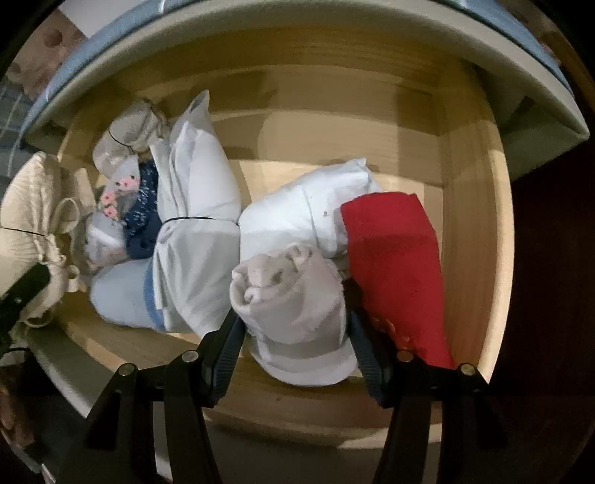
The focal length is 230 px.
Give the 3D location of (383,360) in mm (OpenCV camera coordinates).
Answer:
(31, 39, 72)

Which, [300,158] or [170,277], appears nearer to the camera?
[170,277]

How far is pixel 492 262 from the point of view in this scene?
0.092 m

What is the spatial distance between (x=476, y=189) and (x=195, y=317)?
0.644 ft

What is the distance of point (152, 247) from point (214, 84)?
164 millimetres

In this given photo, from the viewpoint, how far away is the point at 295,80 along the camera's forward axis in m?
0.166

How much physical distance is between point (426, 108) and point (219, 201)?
0.202 m

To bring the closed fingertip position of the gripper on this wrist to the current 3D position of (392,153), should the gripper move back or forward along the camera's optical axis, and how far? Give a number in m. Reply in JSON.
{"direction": "forward", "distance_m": 0.038}

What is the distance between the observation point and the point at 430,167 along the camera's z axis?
0.163 meters

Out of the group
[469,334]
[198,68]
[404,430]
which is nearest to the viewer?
[404,430]

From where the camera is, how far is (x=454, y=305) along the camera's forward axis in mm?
128

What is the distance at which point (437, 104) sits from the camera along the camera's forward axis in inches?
5.81

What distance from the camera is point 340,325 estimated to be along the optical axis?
0.347 feet

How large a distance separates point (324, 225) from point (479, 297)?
0.344 ft

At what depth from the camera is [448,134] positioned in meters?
0.144

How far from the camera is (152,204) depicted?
0.154m

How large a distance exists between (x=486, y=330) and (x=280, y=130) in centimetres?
20.8

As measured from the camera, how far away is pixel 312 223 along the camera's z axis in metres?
0.133

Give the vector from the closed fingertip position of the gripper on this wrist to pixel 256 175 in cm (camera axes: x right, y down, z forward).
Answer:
(-3.4, -9.8, 4.8)

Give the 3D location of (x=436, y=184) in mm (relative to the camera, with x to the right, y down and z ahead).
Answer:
(118, -58, 162)

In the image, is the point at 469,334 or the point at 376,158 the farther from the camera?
the point at 376,158

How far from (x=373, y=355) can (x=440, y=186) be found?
157mm

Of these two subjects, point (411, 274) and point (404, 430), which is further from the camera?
point (411, 274)

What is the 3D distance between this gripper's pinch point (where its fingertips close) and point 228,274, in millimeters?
50

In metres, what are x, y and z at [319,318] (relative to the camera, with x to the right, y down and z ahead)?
(0.010, 0.030, 0.101)

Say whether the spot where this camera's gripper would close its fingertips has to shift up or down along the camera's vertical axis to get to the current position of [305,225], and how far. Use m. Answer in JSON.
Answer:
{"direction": "up", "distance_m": 0.052}

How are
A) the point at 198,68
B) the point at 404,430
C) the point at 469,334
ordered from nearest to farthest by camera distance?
the point at 404,430 → the point at 469,334 → the point at 198,68
